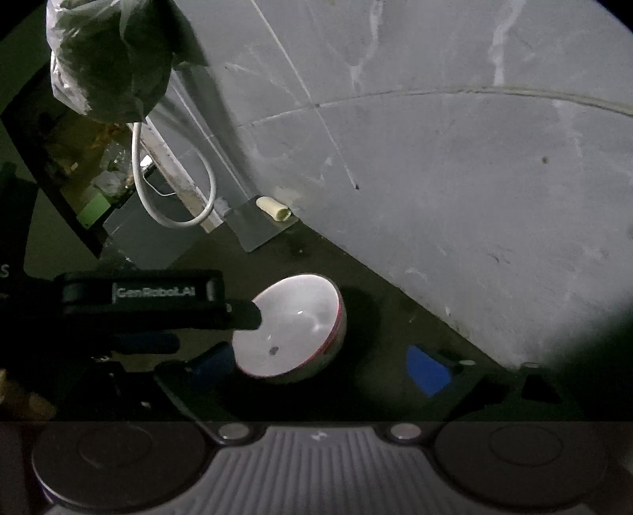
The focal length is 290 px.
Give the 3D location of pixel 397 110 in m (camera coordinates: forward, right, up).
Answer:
(0.089, 0.026, 0.058)

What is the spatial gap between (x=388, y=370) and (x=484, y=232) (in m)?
0.106

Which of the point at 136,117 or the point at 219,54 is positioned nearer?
the point at 219,54

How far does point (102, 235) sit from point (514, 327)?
2.142m

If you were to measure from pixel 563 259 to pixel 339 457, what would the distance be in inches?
3.14

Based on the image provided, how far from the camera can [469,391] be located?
0.067 metres

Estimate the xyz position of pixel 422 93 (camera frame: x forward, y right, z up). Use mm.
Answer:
(73, 31, 55)

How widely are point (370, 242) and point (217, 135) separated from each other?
16.62 inches

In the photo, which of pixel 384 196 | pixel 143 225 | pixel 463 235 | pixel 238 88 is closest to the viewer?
pixel 463 235

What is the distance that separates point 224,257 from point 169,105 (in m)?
0.471

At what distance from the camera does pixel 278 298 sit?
0.193 metres

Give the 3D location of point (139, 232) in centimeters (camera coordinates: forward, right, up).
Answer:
(96.3, -70.4, 16.5)

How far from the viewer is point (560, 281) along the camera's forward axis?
0.070 m

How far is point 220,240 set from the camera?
44.0 cm

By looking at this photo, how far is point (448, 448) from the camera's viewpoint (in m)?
0.045

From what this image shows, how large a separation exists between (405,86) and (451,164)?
0.030m

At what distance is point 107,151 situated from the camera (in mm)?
1387

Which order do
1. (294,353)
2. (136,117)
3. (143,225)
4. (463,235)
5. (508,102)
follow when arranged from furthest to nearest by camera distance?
(143,225), (136,117), (294,353), (463,235), (508,102)

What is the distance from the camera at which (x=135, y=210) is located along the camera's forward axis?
3.033 ft

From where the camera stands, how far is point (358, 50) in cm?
7.9

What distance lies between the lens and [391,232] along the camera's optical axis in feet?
0.538

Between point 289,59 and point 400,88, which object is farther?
point 289,59

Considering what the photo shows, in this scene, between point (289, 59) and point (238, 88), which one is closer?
point (289, 59)
